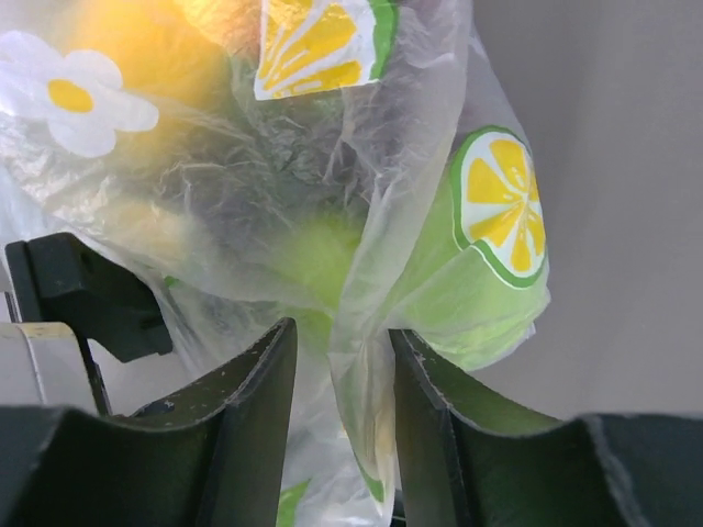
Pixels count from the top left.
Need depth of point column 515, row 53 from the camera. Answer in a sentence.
In this image, the depth of point column 515, row 53 is roughly 23.7 cm.
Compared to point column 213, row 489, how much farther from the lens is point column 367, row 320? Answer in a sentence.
Subtracting the depth of point column 213, row 489 from that of point column 367, row 320 gives 9.4 cm.
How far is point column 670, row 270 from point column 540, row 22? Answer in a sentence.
The vector from point column 670, row 270 to point column 540, row 22 has a length of 16.3 cm.
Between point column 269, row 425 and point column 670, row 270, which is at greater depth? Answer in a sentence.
For point column 269, row 425 versus point column 670, row 270, the deeper object is point column 670, row 270.
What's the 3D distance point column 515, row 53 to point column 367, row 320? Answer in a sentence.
As the crow flies, point column 515, row 53 to point column 367, row 320 is 18.2 cm.
